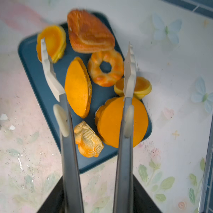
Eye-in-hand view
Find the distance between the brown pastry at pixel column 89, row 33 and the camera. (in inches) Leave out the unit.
11.7
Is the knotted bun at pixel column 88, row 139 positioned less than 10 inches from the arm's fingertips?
yes
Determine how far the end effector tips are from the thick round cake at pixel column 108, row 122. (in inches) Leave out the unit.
6.7
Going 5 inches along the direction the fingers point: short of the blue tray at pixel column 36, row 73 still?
yes
